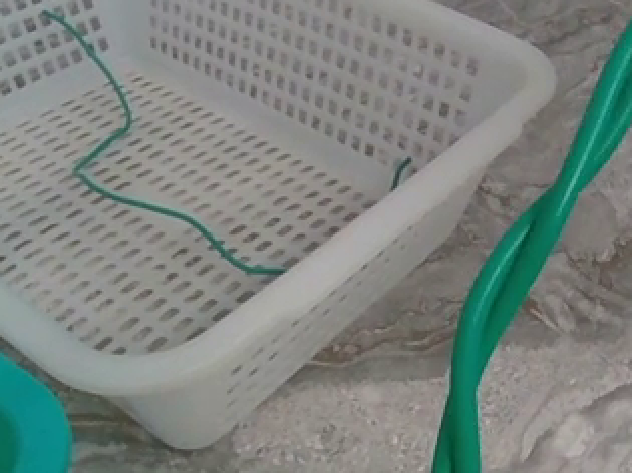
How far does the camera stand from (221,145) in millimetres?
491

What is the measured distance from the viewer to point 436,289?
0.404 m

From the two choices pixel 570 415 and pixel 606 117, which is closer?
pixel 606 117

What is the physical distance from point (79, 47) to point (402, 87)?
234mm

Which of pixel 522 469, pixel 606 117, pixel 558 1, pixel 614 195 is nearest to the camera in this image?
pixel 606 117

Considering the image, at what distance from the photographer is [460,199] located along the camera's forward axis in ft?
1.240

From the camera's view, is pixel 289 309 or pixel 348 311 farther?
pixel 348 311

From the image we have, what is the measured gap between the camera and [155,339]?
1.239ft

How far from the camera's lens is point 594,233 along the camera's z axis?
0.430 meters

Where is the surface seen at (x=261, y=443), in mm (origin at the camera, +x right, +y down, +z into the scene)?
(-23, 89, 340)

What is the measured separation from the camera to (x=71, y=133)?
504 millimetres

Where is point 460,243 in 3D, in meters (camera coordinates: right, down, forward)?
(0.080, 0.004, 0.429)

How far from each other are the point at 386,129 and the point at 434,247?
7.8 cm

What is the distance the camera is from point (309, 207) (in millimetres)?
444

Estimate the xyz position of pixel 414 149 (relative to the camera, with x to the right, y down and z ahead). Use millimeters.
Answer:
(55, -48, 435)

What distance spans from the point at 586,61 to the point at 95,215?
36.2 cm

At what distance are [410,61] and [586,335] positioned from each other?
16.9cm

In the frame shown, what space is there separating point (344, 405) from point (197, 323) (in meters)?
0.083

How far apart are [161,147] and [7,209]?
9.2 centimetres

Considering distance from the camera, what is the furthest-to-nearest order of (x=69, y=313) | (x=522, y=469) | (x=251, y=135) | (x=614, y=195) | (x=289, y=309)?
(x=251, y=135)
(x=614, y=195)
(x=69, y=313)
(x=522, y=469)
(x=289, y=309)

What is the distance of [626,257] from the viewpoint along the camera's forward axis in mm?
415

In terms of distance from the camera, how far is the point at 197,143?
0.494 metres
